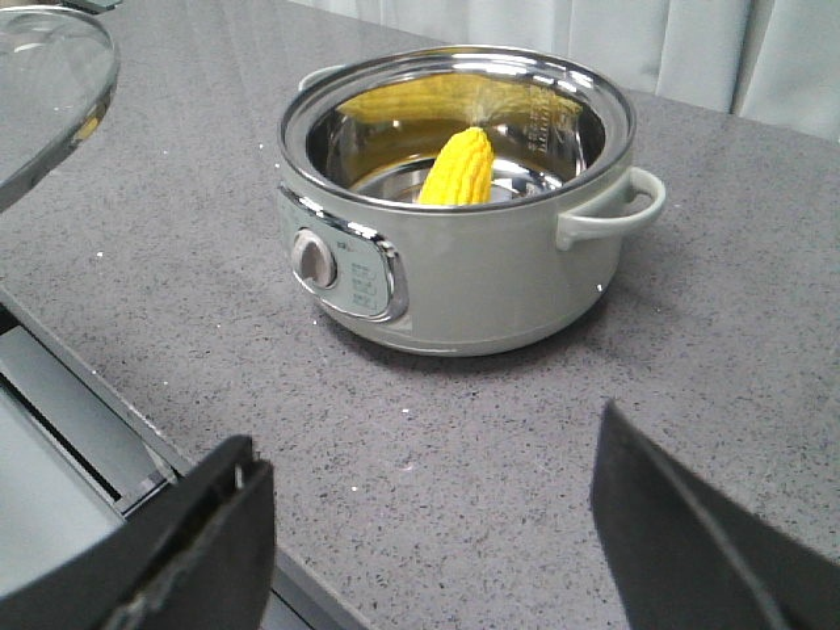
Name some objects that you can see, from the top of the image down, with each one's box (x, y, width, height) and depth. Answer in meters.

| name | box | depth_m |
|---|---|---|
| gray cooking pot | [278, 46, 387, 310] | 0.513 |
| yellow corn cob | [339, 74, 242, 52] | 0.523 |
| yellow corn cob | [417, 127, 77, 78] | 0.464 |

